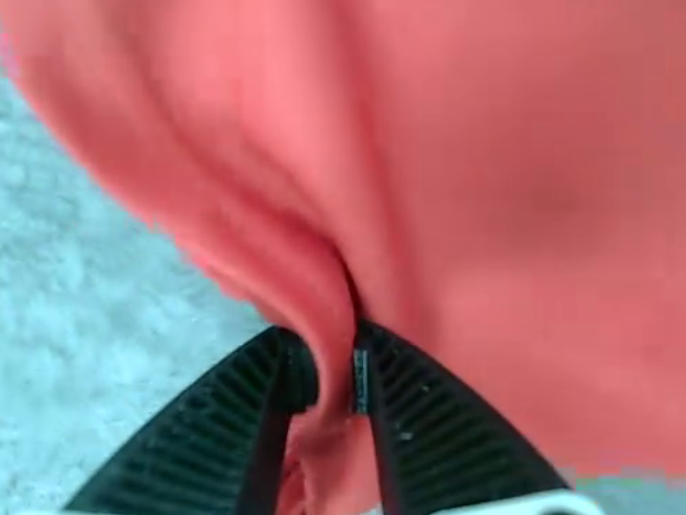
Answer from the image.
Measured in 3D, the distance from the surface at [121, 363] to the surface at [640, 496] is 15 cm.
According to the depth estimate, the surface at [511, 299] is 14 cm from the camera.
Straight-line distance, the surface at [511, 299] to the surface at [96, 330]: 10 cm.
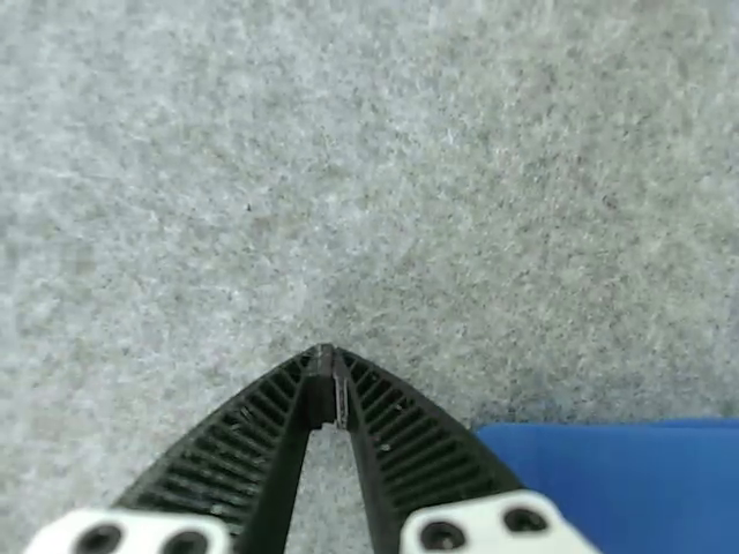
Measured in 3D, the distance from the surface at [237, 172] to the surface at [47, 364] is 6 cm.
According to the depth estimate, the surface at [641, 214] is 13 cm from the camera.
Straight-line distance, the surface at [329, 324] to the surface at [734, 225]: 11 cm.
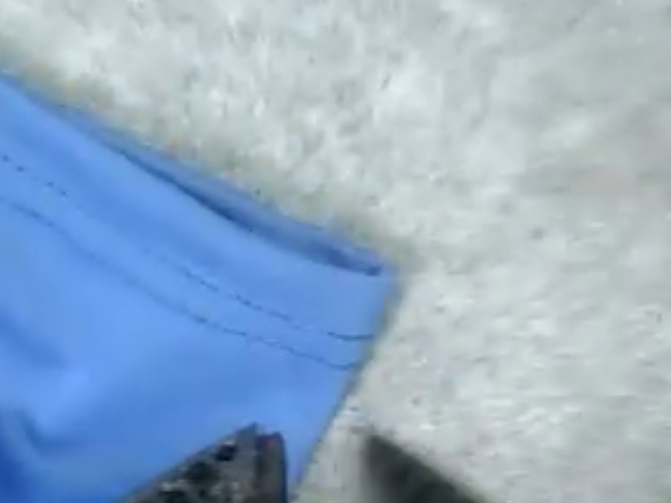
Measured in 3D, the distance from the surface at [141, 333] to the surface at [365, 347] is 4 cm.
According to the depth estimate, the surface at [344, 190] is 17 cm from the camera.
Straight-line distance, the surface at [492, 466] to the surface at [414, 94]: 7 cm.
